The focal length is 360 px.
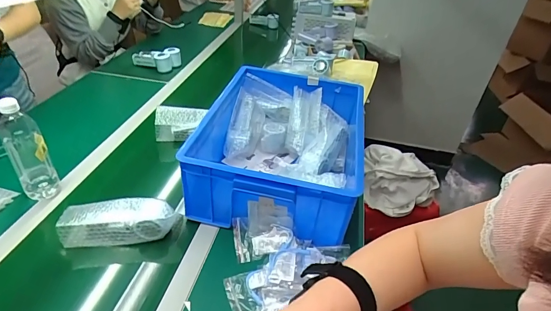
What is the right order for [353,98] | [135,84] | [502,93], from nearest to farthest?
[353,98] → [135,84] → [502,93]

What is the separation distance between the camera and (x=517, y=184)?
0.927ft

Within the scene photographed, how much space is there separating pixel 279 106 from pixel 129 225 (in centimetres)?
50.6

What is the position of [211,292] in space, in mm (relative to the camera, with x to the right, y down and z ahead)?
(-120, 258, 669)

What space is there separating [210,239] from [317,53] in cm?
89.5

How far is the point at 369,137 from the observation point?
2110 mm

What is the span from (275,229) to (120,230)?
293 millimetres

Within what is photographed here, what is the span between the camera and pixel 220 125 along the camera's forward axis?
0.87 m

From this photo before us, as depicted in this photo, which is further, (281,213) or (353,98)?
(353,98)

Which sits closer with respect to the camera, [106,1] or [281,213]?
[281,213]

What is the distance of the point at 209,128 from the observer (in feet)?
2.77

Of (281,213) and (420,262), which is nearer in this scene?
(420,262)

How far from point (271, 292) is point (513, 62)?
2.51 m

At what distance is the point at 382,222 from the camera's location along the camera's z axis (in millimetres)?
1096

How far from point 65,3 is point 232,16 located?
797mm

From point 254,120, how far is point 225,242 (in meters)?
0.36

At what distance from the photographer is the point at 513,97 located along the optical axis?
2376mm

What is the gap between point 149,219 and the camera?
0.67 meters

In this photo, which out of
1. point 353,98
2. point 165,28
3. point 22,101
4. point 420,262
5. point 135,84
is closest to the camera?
point 420,262

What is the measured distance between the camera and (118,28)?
142.3 cm

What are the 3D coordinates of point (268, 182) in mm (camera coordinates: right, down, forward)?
(-13, 47, 631)

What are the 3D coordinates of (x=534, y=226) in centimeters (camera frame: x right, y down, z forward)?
(17.5, 4.8, 24.1)

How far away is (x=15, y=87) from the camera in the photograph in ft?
3.40
